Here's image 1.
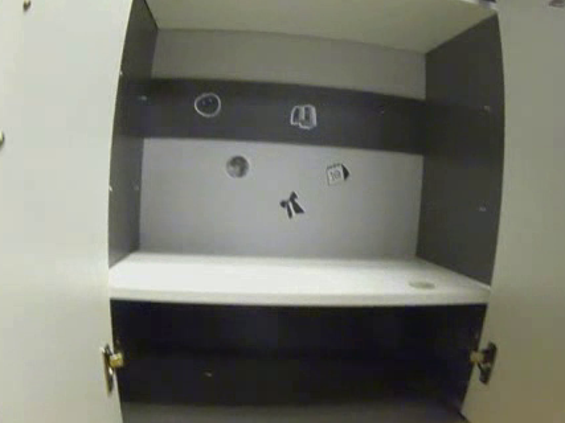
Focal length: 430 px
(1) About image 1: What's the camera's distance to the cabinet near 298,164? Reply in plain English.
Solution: The cabinet near 298,164 sits about 72.7cm away.
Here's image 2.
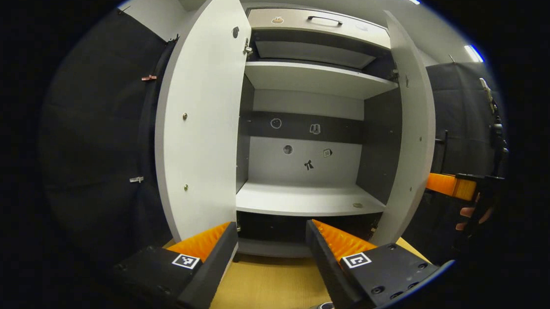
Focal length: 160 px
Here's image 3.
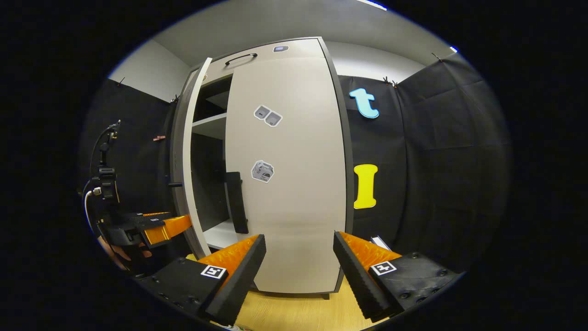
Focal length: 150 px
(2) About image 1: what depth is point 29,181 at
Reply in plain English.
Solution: Approximately 24.5cm.
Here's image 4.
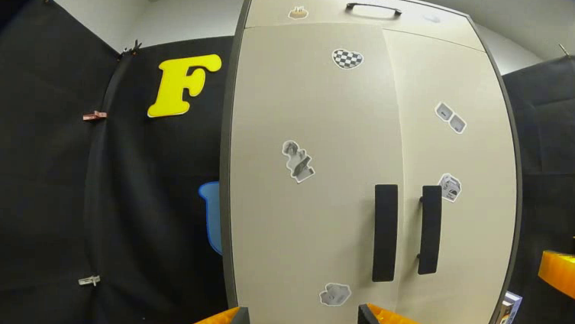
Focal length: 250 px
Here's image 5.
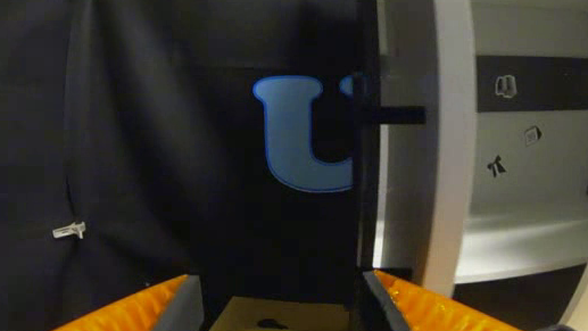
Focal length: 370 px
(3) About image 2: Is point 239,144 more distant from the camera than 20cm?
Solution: Yes
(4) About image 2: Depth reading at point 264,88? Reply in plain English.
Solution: Depth: 62.3cm.
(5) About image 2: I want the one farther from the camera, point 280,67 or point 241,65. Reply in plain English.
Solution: point 280,67
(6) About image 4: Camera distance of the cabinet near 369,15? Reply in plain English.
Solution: Looks like 39.8cm.
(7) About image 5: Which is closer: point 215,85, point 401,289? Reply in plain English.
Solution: Point 401,289 is closer.
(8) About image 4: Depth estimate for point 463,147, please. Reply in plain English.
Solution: Around 31.7cm.
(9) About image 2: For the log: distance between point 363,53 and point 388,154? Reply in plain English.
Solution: Best guess: 44.2cm.
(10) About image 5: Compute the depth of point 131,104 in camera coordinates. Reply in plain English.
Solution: It's about 82.4cm away.
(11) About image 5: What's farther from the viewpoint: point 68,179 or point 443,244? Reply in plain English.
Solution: Point 68,179 sits farther back.
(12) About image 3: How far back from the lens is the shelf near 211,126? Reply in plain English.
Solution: Looks like 42.6cm.
